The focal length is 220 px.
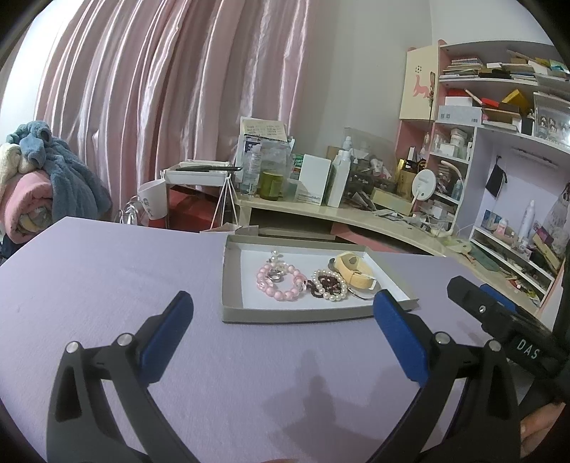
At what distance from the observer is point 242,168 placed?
75.5cm

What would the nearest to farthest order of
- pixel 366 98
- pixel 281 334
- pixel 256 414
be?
pixel 256 414 → pixel 281 334 → pixel 366 98

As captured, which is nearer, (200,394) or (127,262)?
(200,394)

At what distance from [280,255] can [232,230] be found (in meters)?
0.330

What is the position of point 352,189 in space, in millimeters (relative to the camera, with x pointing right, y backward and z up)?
(336, -1046, 210)

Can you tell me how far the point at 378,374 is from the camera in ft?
0.623

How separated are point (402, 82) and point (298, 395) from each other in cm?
158.8

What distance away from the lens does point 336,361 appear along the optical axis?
206mm

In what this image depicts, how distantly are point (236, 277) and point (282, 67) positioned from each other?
1044 millimetres

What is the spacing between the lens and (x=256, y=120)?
0.812 meters

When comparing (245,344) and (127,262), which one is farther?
(127,262)

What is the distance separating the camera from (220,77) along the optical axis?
794 millimetres

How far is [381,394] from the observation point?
16.4cm

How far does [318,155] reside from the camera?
1125mm

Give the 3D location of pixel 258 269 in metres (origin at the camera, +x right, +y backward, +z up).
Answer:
(-0.043, -0.350, -0.062)

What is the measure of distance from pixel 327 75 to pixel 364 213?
76.7 cm

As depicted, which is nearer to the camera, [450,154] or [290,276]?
[290,276]

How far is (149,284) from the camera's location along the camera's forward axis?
0.256 meters

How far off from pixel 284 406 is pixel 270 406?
1.3 centimetres

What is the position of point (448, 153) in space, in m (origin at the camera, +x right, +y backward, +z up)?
(0.824, -0.823, 0.394)

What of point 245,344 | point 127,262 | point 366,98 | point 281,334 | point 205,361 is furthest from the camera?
point 366,98

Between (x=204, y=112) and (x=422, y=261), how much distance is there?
1012 millimetres

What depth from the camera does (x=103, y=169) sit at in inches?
31.68
